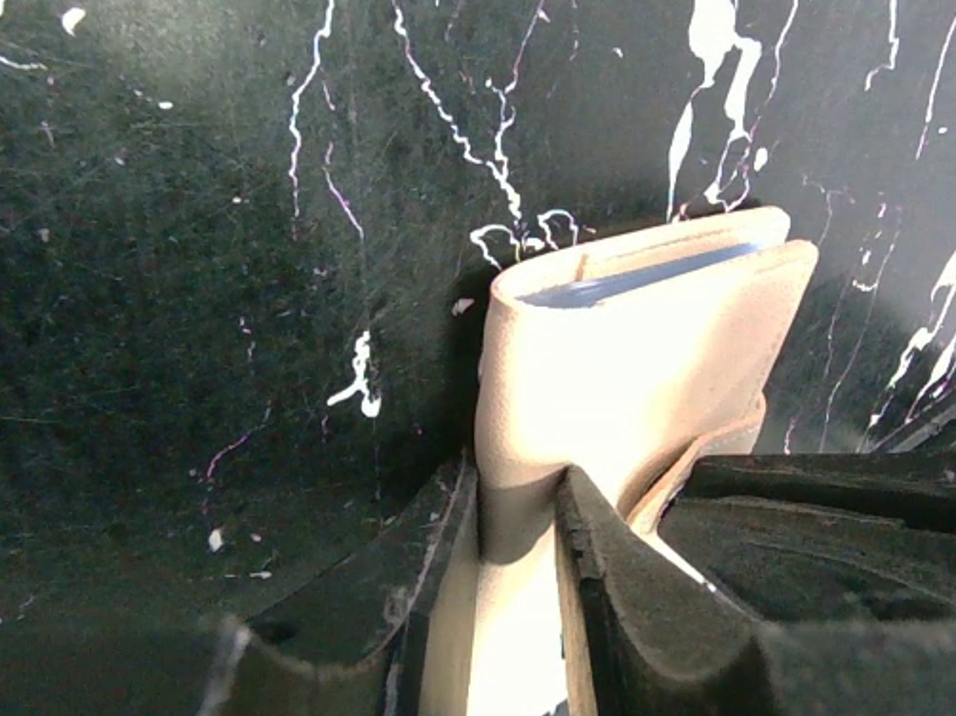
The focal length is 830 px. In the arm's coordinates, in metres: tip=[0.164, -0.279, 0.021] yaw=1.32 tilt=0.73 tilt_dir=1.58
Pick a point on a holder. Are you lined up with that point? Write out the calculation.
Holder: at (631, 357)
Going straight down, the gripper lands at: (512, 473)
Offset right in the picture ~ 0.018 m
Offset up in the picture ~ 0.023 m
Picture right, in the arm's axes = (cos(yaw), sin(yaw)) = (cos(1.32), sin(1.32)) = (0.248, 0.969)
Picture up, in the arm's axes = (-sin(yaw), cos(yaw)) = (-0.969, 0.248)
Move = offset right * picture right + offset up * picture up = 0.018 * (0.248, 0.969) + 0.023 * (-0.969, 0.248) = (-0.018, 0.023) m
Goal = tip + move = (0.164, -0.279) + (-0.018, 0.023) = (0.146, -0.256) m
Distance to move = sqrt((-0.018)**2 + 0.023**2) = 0.029 m
Lined up (within 0.02 m)? 0.029 >= 0.02, so no
